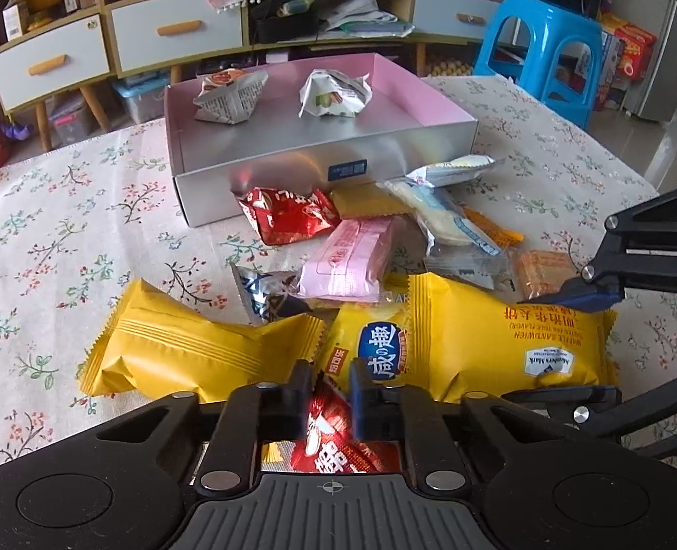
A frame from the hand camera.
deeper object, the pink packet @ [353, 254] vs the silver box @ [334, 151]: The silver box.
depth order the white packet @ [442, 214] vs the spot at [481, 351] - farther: The white packet @ [442, 214].
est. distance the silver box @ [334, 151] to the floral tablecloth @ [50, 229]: 25 centimeters.
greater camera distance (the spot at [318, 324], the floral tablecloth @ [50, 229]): The floral tablecloth @ [50, 229].
